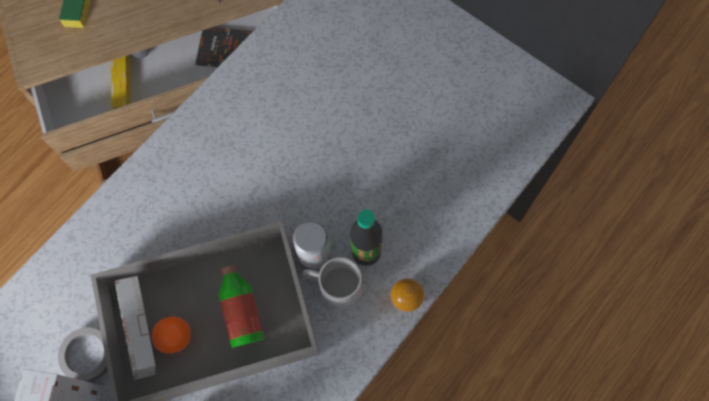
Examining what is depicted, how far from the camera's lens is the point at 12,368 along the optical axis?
1.445 m

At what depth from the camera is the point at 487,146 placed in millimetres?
1578

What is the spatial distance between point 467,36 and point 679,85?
1289 millimetres

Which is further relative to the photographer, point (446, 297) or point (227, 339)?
point (446, 297)

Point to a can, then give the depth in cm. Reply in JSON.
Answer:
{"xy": [312, 244], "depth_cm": 138.9}

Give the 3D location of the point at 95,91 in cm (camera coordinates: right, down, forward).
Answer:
(-72.3, -30.5, 207.8)

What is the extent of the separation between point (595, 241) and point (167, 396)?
1.561 meters

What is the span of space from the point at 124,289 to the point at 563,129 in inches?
37.45

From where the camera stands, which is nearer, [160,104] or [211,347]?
[211,347]

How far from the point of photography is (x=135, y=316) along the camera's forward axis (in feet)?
4.502

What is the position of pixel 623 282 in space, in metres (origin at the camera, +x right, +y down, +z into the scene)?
(0.860, 0.264, 2.381)

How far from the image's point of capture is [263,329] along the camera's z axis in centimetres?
145.8

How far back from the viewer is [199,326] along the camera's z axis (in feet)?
4.797

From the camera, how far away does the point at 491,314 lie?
2.355 m

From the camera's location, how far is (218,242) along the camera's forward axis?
1.442m

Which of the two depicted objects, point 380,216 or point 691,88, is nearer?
point 380,216

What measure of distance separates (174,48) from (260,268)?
0.904m

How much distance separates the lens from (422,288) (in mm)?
1441
